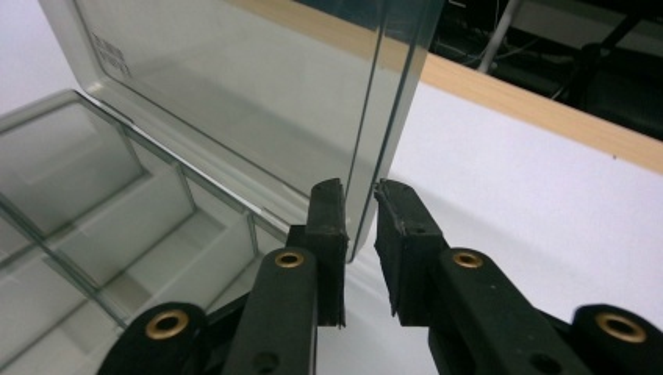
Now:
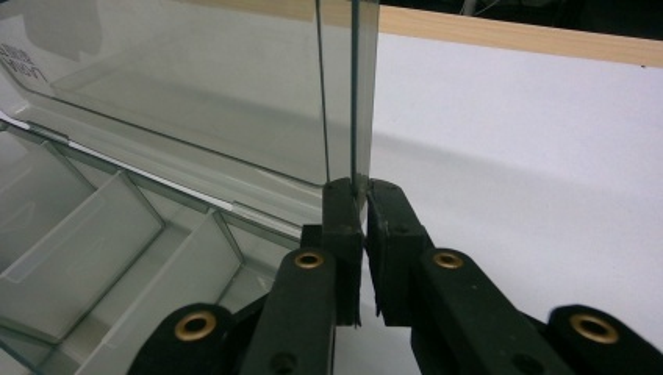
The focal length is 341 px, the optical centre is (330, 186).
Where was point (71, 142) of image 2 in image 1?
[134, 127]
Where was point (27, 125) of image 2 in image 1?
[99, 103]
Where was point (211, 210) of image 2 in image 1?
[247, 211]
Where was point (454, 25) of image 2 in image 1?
[469, 80]
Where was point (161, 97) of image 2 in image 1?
[224, 113]
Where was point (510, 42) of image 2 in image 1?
[514, 107]
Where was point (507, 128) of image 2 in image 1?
[492, 187]
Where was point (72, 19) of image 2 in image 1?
[169, 40]
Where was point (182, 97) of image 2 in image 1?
[241, 118]
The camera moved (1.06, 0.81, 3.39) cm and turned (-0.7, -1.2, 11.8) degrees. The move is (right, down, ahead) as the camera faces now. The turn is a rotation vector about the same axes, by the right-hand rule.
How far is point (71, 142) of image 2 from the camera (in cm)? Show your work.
Match in image 1: (134, 127)
Lens distortion: small
Corrected for the turn = (134, 127) rotated by (0.7, 1.2, -11.8) degrees = (135, 164)
Disparity in x = 135 - 71 = 64 px
Pixels from centre = 135 - 330 = -195 px
Depth = (focal length * move right - pixels from centre * move ahead) / disparity = (341 * 1.06 - (-195) * 3.39) / 64 = (361.46 - (-661.05)) / 64 = 1022.51 / 64 = 16.0 cm
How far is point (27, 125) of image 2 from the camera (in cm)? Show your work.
Match in image 1: (99, 103)
Lens distortion: small
Corrected for the turn = (99, 103) rotated by (0.7, 1.2, -11.8) degrees = (96, 148)
Disparity in x = 96 - 27 = 69 px
Pixels from centre = 96 - 330 = -234 px
Depth = (focal length * move right - pixels from centre * move ahead) / disparity = (341 * 1.06 - (-234) * 3.39) / 69 = (361.46 - (-793.26)) / 69 = 1154.72 / 69 = 16.7 cm
